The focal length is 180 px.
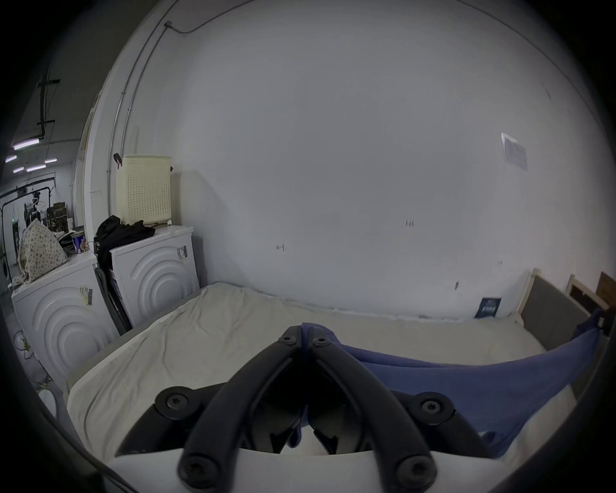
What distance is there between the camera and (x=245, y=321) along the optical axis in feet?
2.408

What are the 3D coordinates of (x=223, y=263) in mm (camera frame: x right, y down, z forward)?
(-577, 110, 1161)

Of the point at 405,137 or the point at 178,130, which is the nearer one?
the point at 405,137

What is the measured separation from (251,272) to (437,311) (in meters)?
1.130

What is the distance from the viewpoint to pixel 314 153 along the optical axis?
0.812 meters

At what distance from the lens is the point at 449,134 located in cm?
58.7

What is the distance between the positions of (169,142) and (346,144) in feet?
4.718

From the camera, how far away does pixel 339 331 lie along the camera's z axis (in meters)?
0.718

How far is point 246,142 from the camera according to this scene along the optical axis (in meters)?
0.895

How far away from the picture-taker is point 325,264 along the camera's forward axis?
940mm

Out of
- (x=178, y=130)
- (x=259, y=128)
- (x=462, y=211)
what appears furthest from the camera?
(x=178, y=130)

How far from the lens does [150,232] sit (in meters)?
0.769

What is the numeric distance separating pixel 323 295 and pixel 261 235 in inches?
19.06

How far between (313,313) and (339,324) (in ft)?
0.455

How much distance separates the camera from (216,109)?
0.892m

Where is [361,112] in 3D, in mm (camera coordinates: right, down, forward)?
(252, -640, 691)

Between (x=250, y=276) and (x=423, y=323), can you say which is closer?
(x=423, y=323)

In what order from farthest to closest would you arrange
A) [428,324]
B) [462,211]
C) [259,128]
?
[259,128]
[428,324]
[462,211]

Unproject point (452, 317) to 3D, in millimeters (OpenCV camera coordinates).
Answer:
(830, 401, 785)

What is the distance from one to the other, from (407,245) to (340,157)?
20.62 inches

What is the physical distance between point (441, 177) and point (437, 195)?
0.090 meters

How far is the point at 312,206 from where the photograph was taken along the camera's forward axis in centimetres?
88.4

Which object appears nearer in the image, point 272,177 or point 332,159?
point 332,159
